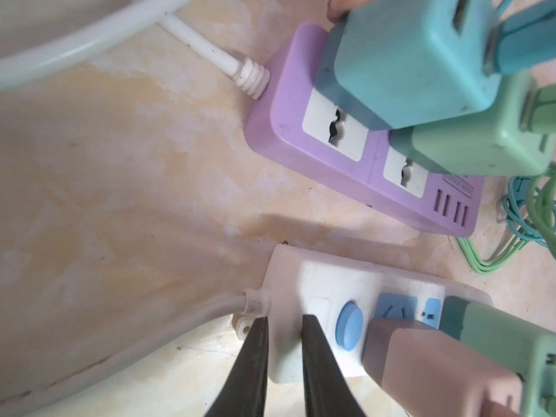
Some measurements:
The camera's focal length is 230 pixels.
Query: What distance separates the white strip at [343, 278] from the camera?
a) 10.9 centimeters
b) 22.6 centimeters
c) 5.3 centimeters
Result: a
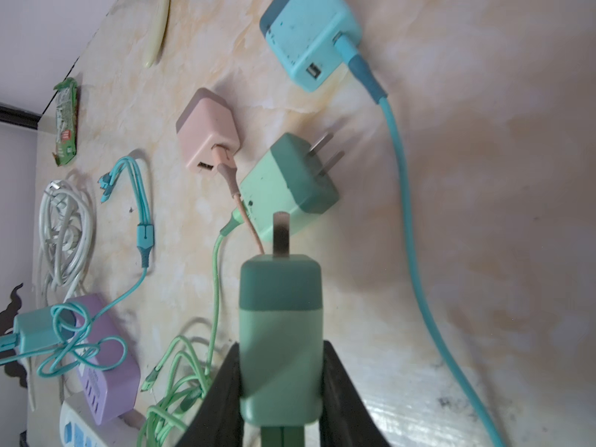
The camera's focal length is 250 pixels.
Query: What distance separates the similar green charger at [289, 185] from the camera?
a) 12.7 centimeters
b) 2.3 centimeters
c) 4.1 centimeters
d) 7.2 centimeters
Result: a
